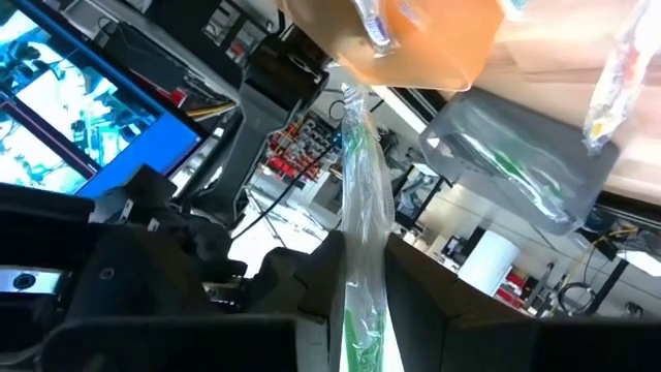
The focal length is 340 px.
Of the spot at pixel x=335, y=277 and the spot at pixel x=399, y=178, the one in front from the camera's view is the spot at pixel x=335, y=277.
The spot at pixel x=546, y=194 is at a depth of 38.4 cm.
Going straight from the spot at pixel x=196, y=341 to the spot at pixel x=483, y=257 covers 587.6 cm.
The spot at pixel x=483, y=257 has a depth from the camera of 529.0 cm.
